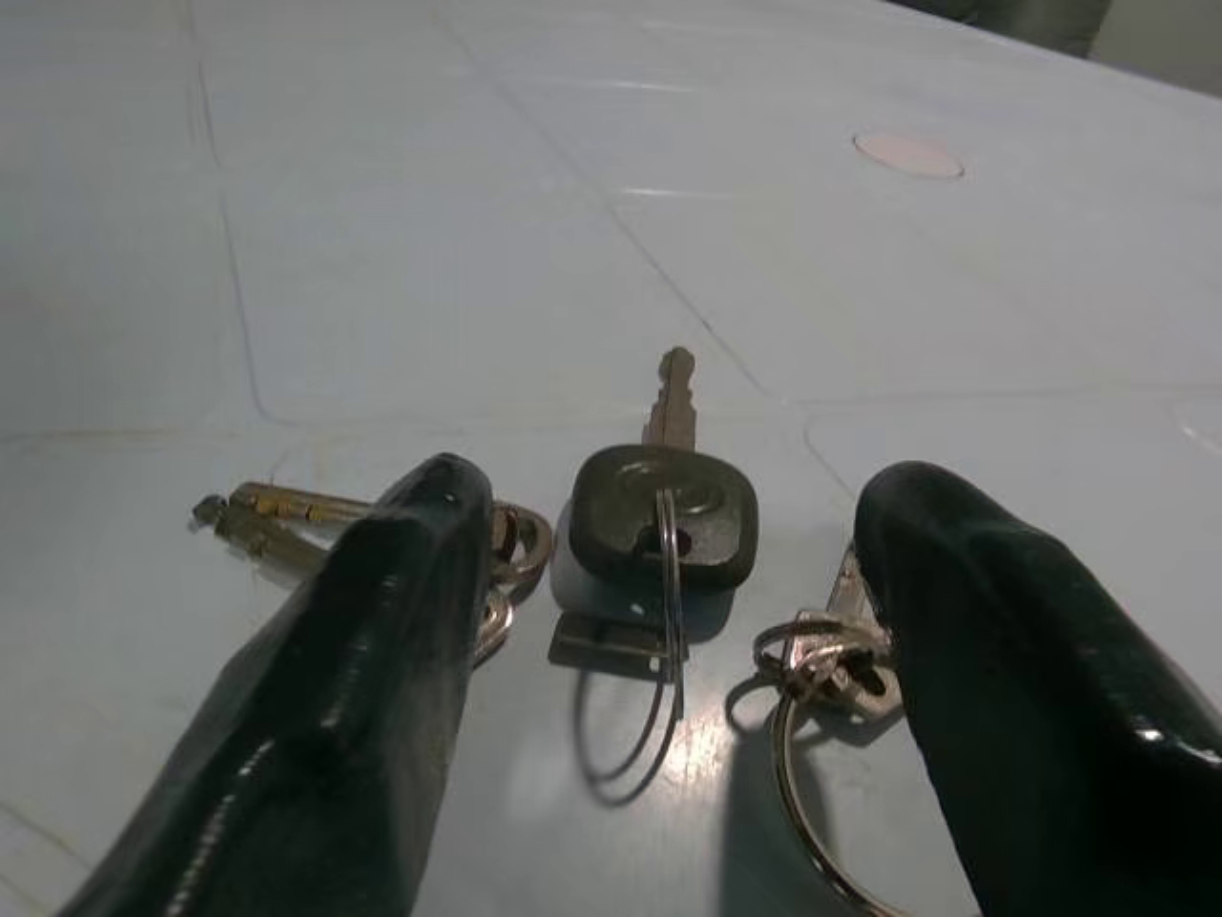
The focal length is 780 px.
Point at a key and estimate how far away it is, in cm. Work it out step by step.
Position in the image: (621, 478)
Edge pixels: (587, 461), (740, 472)
Size in the image = √((740 - 587)² + (472 - 461)²) = 153 px
Physical size ≈ 2.7 cm
Depth = focal length × physical size / size in the image = 780 × 2.7 / 153 = 13.8 cm
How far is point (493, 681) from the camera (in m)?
0.112
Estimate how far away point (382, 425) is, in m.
0.148
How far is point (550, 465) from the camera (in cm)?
14.7
